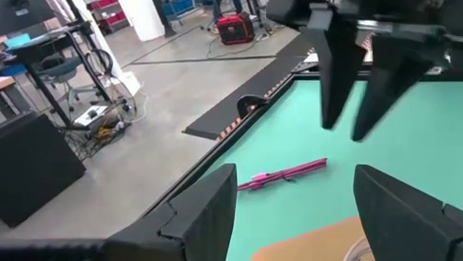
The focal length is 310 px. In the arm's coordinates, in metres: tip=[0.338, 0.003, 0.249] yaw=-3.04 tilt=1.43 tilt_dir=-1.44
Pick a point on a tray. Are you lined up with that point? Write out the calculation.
Tray: at (290, 259)
Going straight down, the gripper lands: below the image
Gap right in the image: about -0.032 m
Gap up in the image: about 0.138 m
Image right, in the arm's axes = (cos(yaw), sin(yaw)) = (cos(-3.04), sin(-3.04)) = (-0.995, -0.101)
Image up, in the arm's axes = (-sin(yaw), cos(yaw)) = (0.101, -0.995)
Move = gap right * image right + gap up * image up = -0.032 * (-0.995, -0.101) + 0.138 * (0.101, -0.995) = (0.046, -0.134) m
Goal = tip + move = (0.338, 0.003) + (0.046, -0.134) = (0.384, -0.131) m
Distance to move = sqrt(0.046^2 + (-0.134)^2) = 0.142 m
Lined up (within 0.02 m)? 0.142 >= 0.02, so no
